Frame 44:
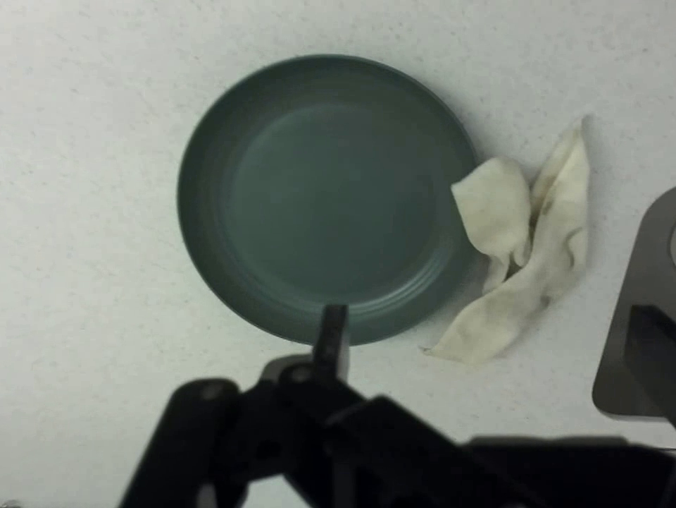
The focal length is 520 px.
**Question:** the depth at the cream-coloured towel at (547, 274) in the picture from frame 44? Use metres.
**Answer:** 0.431 m.

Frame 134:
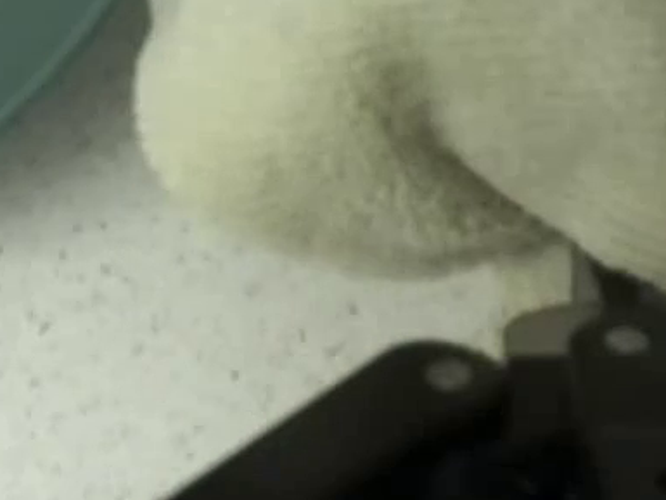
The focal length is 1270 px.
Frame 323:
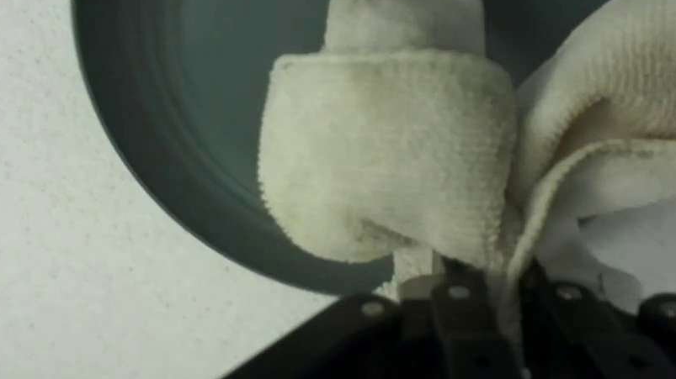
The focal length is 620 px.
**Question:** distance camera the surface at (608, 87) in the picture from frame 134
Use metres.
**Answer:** 0.143 m.

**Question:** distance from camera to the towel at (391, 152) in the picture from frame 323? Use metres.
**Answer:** 0.152 m.

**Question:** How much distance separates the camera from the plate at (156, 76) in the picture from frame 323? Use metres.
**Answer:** 0.302 m.

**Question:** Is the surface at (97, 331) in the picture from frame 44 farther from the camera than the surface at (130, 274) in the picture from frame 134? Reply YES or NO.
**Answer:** YES.

